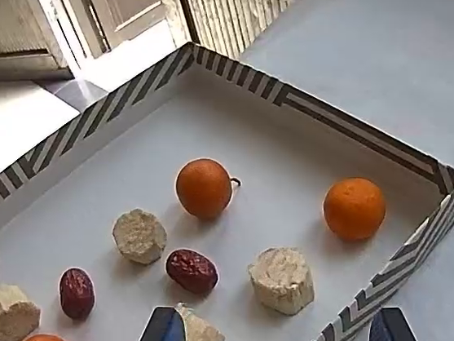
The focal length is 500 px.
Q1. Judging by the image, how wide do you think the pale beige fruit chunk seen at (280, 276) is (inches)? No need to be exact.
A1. 1 inch

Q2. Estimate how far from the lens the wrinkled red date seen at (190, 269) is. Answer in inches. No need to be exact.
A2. 10 inches

